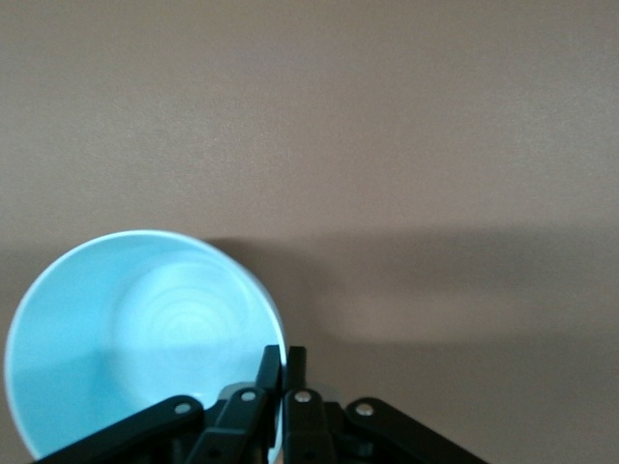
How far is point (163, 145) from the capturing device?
0.186 metres

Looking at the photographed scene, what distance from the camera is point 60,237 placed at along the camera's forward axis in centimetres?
19.2

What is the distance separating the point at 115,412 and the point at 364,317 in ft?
0.423

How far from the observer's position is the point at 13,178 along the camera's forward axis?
0.190 meters

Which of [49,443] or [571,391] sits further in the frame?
[571,391]

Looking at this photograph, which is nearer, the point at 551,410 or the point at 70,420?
the point at 70,420

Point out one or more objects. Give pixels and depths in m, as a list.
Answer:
- light blue bowl [136, 330]: 0.188 m

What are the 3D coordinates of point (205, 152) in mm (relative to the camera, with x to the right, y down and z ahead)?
(-53, -40, 185)

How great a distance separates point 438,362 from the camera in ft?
0.619

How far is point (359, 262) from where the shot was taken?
18.6 cm

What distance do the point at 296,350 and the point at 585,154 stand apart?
0.537ft

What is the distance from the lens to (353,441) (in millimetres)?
106

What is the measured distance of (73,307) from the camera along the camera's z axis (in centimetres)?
16.7

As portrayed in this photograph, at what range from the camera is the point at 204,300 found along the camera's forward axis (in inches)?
7.39

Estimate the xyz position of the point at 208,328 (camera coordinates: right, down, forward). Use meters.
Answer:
(-0.052, 0.048, 0.189)

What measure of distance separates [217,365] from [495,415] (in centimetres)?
14.4

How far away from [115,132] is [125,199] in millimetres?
34
